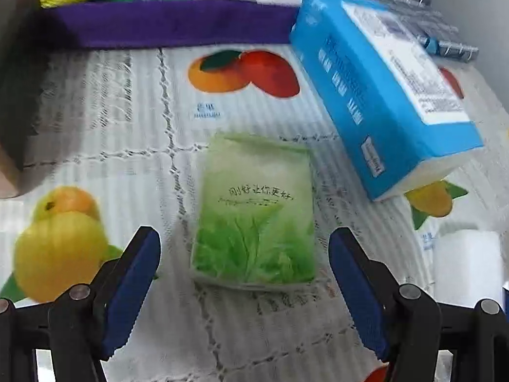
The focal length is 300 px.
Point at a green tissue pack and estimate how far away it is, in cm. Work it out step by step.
Pixel: (255, 226)
Edge pixels: (201, 204), (313, 222)
Size in the image = √((313 − 201)² + (222 − 204)²) = 113 px
Real size ≈ 5.3 cm
Depth = focal length × real size / size in the image = 300 × 5.3 / 113 = 14.1 cm
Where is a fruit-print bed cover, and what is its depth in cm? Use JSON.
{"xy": [215, 367], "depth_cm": 11.1}
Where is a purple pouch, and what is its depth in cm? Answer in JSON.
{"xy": [207, 21], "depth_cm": 20.5}
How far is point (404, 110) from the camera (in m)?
0.147
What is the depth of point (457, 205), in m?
0.195
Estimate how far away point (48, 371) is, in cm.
8.8
